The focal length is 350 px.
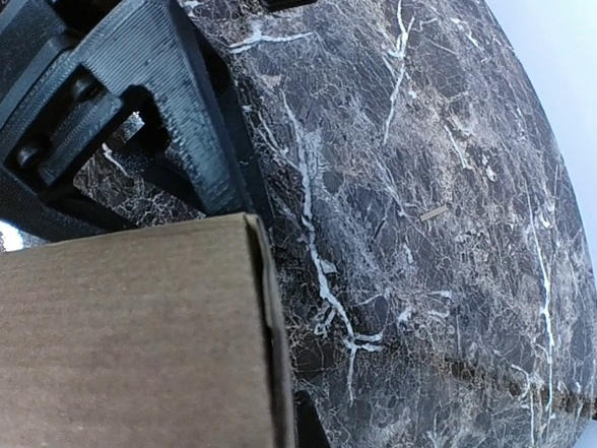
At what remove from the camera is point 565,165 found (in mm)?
359

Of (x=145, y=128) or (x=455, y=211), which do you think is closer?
(x=145, y=128)

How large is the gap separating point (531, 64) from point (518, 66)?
0.045m

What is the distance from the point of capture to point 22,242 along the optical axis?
16.9 centimetres

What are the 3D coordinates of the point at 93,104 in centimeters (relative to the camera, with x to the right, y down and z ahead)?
(-4.5, -2.7, 6.5)

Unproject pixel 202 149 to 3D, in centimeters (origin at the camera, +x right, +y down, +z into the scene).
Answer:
(-2.0, -1.6, 7.2)

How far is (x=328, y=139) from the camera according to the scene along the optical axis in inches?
9.65

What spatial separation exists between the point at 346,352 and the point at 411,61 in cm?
25.2

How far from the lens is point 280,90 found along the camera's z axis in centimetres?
23.7

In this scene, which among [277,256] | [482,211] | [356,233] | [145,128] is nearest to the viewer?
[145,128]

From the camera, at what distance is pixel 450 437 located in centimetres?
25.7

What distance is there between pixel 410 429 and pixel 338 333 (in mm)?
115

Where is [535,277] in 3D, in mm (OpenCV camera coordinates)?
(254, 56, 311)

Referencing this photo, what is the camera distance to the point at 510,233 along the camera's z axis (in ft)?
0.988

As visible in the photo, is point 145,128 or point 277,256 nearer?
point 145,128

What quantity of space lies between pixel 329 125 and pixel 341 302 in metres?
0.126

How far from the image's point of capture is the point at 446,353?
261 mm

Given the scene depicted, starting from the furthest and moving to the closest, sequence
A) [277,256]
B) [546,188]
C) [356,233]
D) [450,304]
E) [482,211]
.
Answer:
[546,188], [482,211], [450,304], [356,233], [277,256]

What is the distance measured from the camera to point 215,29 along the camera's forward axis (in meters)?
0.227

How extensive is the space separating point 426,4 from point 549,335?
1.281 feet

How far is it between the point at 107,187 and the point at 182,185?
7.6 cm

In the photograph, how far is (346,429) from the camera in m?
0.226

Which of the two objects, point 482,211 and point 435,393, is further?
point 482,211
